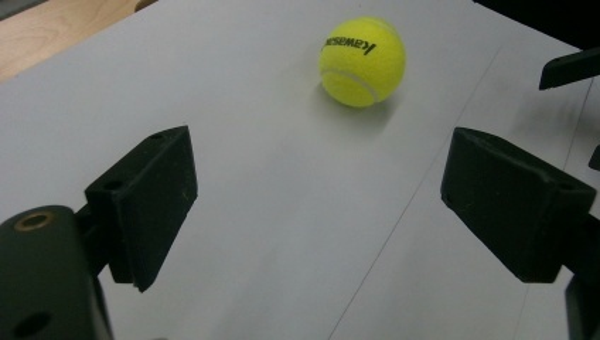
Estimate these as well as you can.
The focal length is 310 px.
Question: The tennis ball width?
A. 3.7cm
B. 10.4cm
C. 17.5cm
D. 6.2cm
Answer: D

